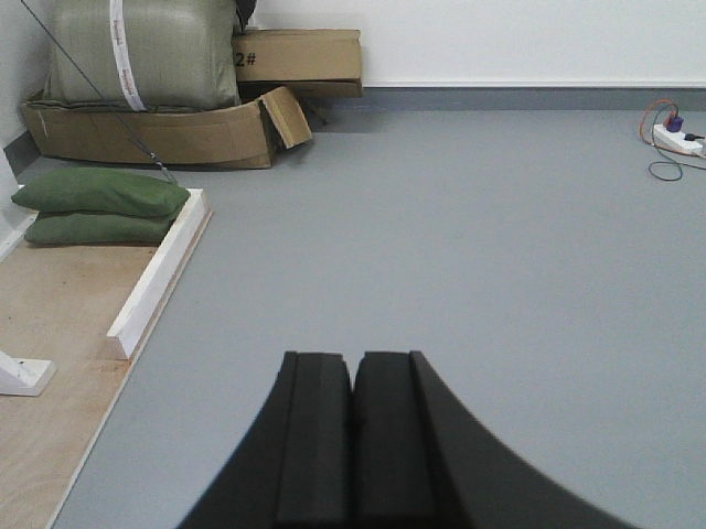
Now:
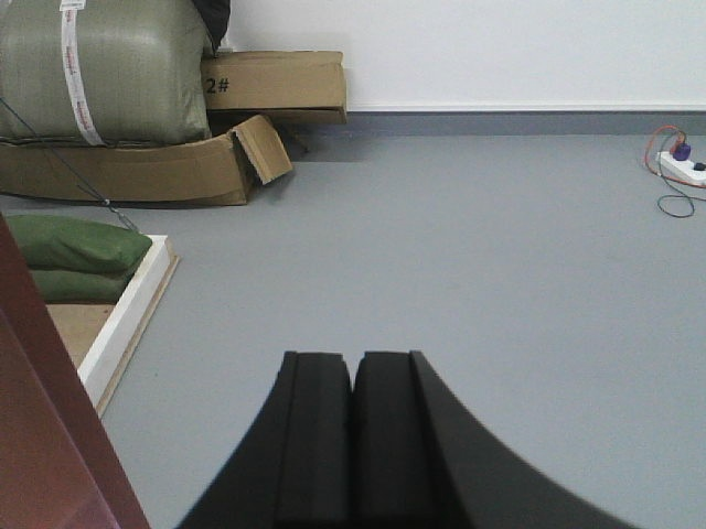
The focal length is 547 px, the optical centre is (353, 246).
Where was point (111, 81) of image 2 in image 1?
[154, 51]
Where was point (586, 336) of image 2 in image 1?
[576, 275]
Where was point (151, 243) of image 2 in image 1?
[189, 194]
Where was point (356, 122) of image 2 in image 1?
[371, 97]
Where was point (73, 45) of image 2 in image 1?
[120, 19]
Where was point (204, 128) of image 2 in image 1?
[235, 95]
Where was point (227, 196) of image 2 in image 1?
[254, 160]
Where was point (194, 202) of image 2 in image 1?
[224, 165]
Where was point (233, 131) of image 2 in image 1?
[260, 99]
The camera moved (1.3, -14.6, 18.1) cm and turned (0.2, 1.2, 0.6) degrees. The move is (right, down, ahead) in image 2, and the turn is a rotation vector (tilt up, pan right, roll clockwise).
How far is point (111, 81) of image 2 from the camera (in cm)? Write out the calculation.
Same point in image 1: (154, 51)
Lens distortion: small
Corrected for the turn = (154, 51) rotated by (-0.2, -1.2, -0.6) degrees = (139, 54)
Shift in x = 139 − 111 = 28 px
Pixels from centre = 139 − 353 = -214 px
Depth = (focal length × move right − pixels from centre × move ahead) ÷ shift = (547 × 1.3 − (-214) × 18.1) ÷ 28 = (711.1 − (-3873.4)) ÷ 28 = 4584.5 ÷ 28 = 163.7 cm
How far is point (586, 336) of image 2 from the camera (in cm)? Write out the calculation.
Same point in image 1: (576, 275)
Lens distortion: small
Corrected for the turn = (576, 275) rotated by (-0.2, -1.2, -0.6) degrees = (563, 274)
Shift in y = 274 − 336 = -62 px
Pixels from centre = 274 − 246 = 28 px
Depth = (focal length × move down − pixels from centre × move ahead) ÷ shift = (547 × (-14.6) − 28 × 18.1) ÷ (-62) = (-7986.2 − 506.8) ÷ (-62) = -8493 ÷ (-62) = 137.0 cm
